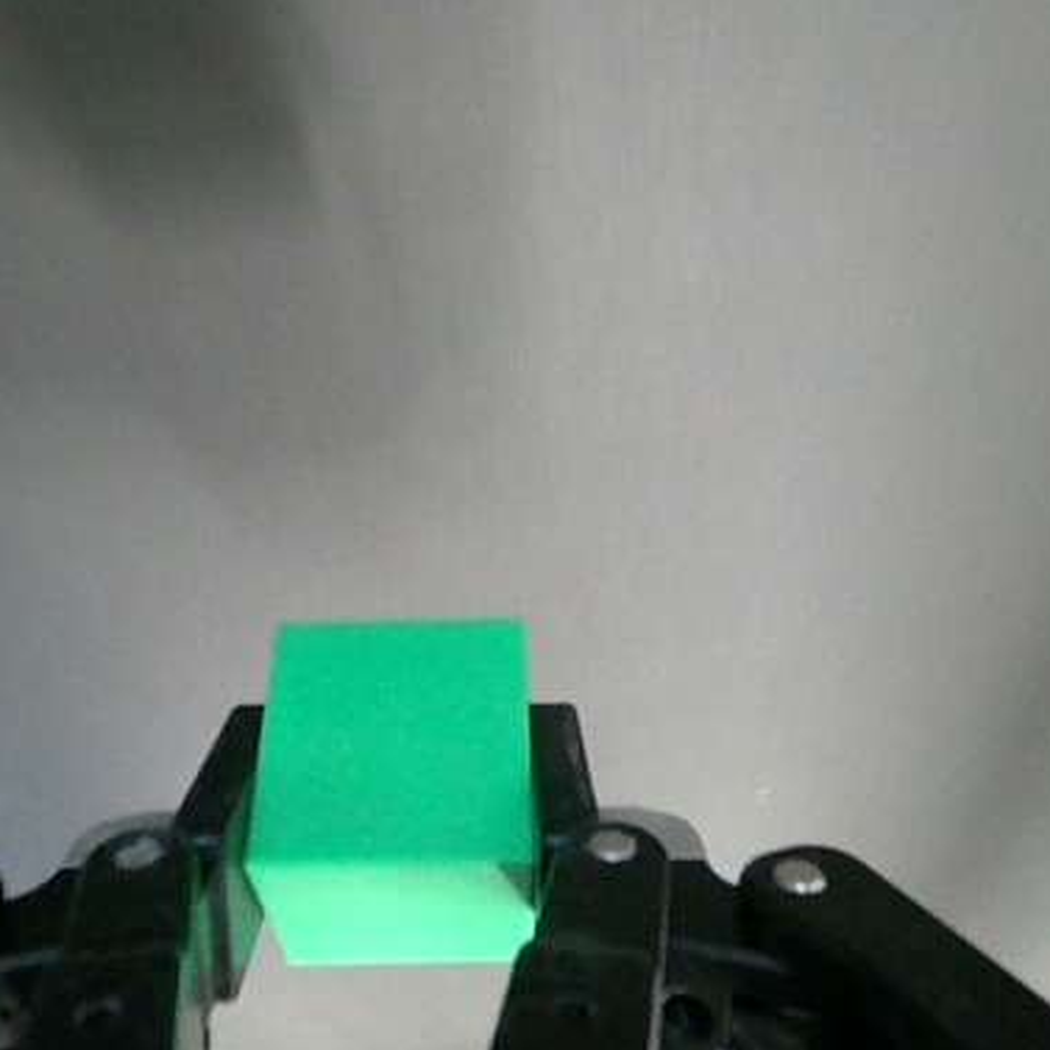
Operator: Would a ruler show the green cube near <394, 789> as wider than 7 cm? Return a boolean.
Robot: False
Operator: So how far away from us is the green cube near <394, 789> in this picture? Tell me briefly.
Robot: Seen from the camera, the green cube near <394, 789> lies at a depth of 129 mm.
